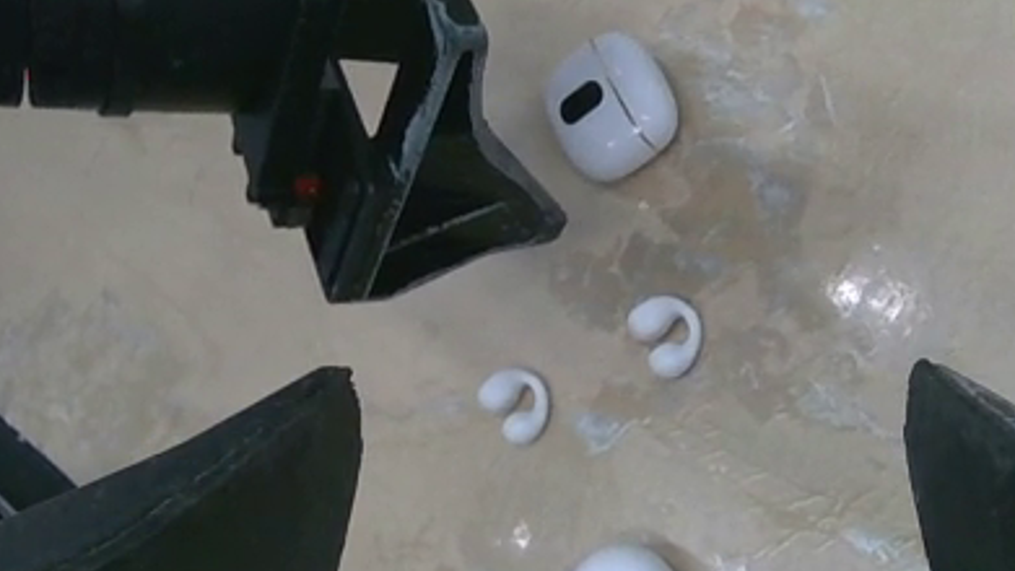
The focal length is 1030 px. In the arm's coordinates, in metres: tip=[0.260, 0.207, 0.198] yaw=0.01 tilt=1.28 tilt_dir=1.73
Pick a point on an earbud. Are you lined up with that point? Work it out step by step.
Earbud: at (660, 312)
Spot straight below the gripper: (921, 521)
Gap right in the picture ≈ -0.077 m
Gap up in the picture ≈ 0.073 m
Picture right, in the arm's axes = (cos(yaw), sin(yaw)) = (cos(0.01), sin(0.01)) = (1.000, 0.010)
Picture up, in the arm's axes = (-sin(yaw), cos(yaw)) = (-0.010, 1.000)
Move = gap right × picture right + gap up × picture up = -0.077 × (1.000, 0.010) + 0.073 × (-0.010, 1.000) = (-0.078, 0.072) m
Goal = tip + move = (0.260, 0.207) + (-0.078, 0.072) = (0.182, 0.279) m
Distance to move = √((-0.078)² + 0.072²) = 0.106 m
Lined up (within 0.02 m)? 0.106 ≥ 0.02, so no
